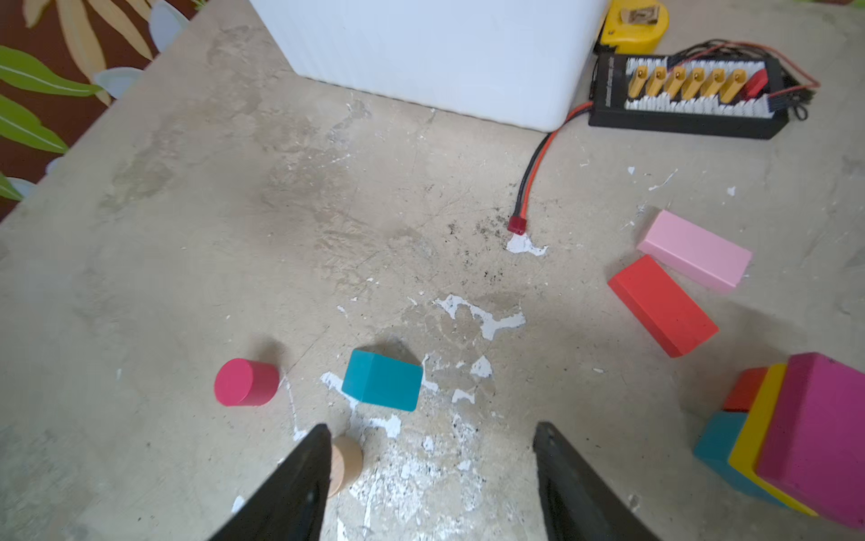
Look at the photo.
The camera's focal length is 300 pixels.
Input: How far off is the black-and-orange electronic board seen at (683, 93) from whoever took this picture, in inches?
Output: 10.2 in
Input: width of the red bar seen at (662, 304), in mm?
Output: 34 mm
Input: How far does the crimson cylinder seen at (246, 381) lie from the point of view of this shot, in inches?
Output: 8.3 in
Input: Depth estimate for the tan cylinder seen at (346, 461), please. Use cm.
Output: 19.4 cm
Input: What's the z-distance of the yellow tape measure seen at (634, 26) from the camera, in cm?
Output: 28.2 cm
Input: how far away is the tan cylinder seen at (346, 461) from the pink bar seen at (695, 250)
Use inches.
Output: 10.6 in
